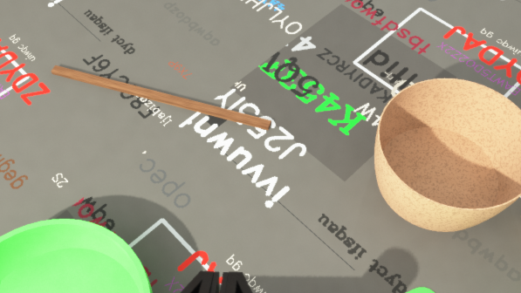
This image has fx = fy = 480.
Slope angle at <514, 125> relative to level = 86 deg
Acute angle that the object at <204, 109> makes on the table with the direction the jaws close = 18 deg
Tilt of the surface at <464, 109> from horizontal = 82 deg
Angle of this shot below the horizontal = 57 deg
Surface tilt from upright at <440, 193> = 90 deg
